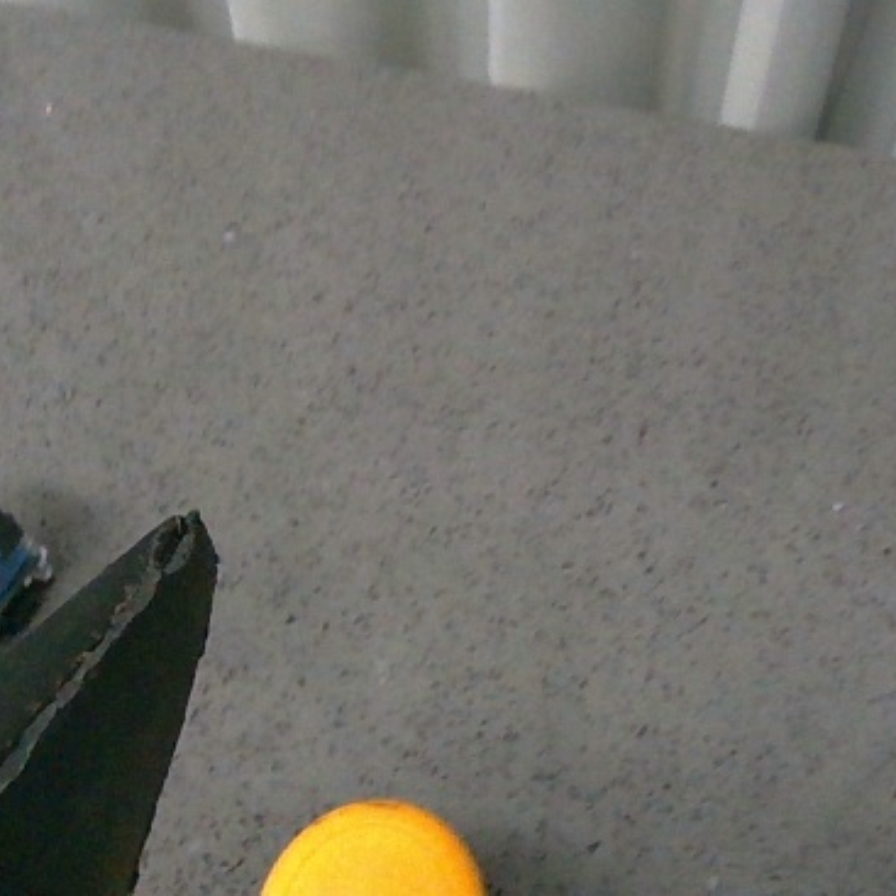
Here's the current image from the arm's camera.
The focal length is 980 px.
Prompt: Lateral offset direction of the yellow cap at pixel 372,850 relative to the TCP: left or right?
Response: left

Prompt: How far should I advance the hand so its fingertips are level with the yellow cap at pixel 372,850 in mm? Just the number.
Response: 22

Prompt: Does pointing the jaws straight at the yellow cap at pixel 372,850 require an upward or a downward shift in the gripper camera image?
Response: down

